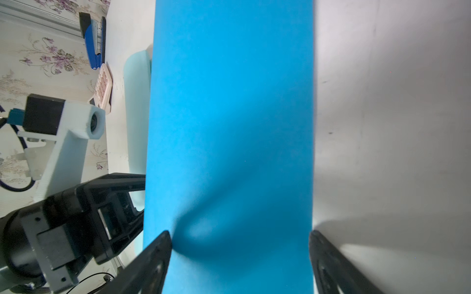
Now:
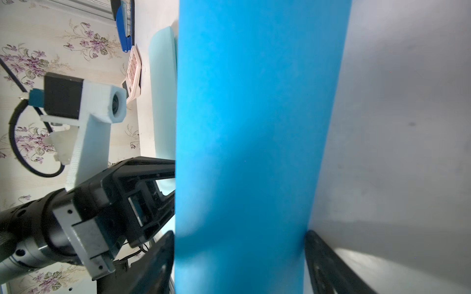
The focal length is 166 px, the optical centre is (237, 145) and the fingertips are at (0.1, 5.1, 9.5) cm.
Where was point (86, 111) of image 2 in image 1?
[65, 128]
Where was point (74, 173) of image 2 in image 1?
[45, 186]
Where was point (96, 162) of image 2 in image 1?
[69, 177]
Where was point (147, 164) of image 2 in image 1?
[120, 177]
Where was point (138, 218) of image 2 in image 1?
[107, 230]
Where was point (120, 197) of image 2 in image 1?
[89, 208]
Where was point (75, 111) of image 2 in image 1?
[53, 128]
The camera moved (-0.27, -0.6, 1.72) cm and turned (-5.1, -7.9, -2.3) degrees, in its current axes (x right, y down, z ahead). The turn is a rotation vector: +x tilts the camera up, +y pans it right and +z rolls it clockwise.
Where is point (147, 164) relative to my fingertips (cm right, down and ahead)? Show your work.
Match in image 1: (120, 177)
Lens distortion: small
Corrected for the turn = (120, 177) rotated by (5.1, 7.9, 2.3) degrees = (152, 156)
Parallax in y = 156 - 164 = -8 px, too small to triangulate
Depth by eye ≈ 17.0 cm
Right of the camera = (x - centre x) * depth / focal length = (147 - 237) * 17.0 / 166 = -9.2 cm
Down from the camera = (y - centre y) * depth / focal length = (164 - 145) * 17.0 / 166 = 1.9 cm
From the fingertips = (right, down, depth) - fingertips = (-9.2, 1.9, 17.0) - (0.1, 5.1, 9.5) = (-9.3, -3.2, 7.5) cm
If I closed now, would that point be between the fingertips? no
